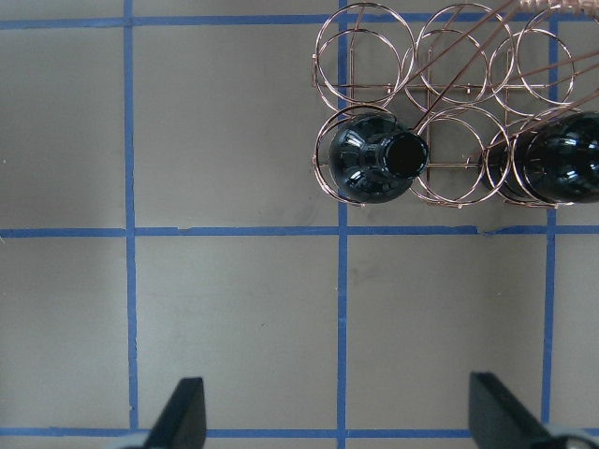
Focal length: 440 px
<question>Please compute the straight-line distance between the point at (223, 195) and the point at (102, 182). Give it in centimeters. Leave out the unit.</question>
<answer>14.0</answer>
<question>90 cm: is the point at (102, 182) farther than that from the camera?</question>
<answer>no</answer>
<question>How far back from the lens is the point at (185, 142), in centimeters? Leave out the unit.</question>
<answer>49.5</answer>
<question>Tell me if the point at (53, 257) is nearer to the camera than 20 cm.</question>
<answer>no</answer>
